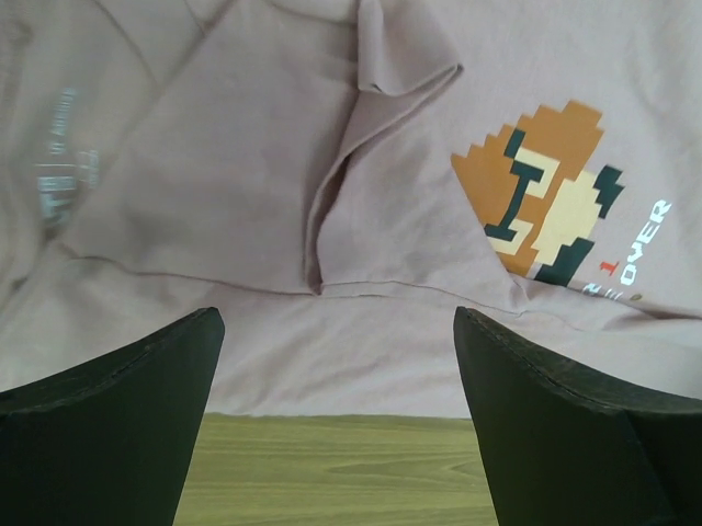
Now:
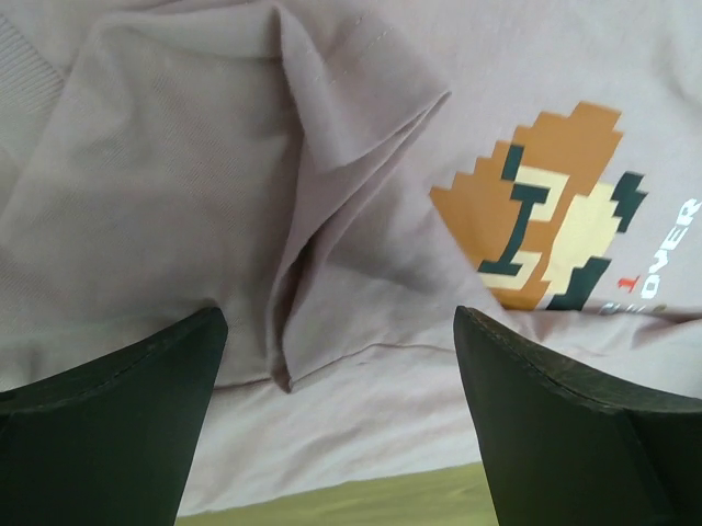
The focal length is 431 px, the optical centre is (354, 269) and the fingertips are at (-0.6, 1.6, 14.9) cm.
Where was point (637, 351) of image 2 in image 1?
[616, 334]
